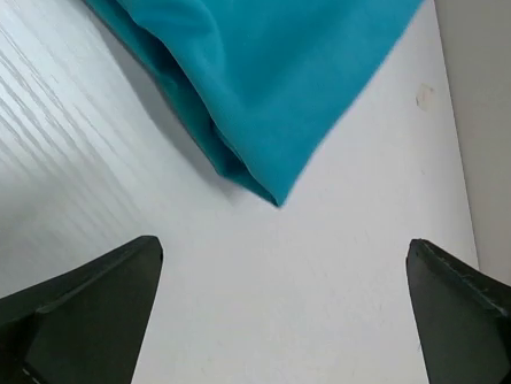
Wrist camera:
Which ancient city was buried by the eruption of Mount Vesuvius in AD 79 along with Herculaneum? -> Pompeii
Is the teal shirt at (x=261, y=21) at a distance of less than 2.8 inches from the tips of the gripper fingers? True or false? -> false
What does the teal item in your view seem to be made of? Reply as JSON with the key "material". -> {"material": "fabric"}
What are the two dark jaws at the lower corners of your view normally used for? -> They are normally used for gripping and holding objects.
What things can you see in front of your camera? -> Teal cloth, white surface, two dark gripper fingers
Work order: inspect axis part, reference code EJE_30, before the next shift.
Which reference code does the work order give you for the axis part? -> EJE_30
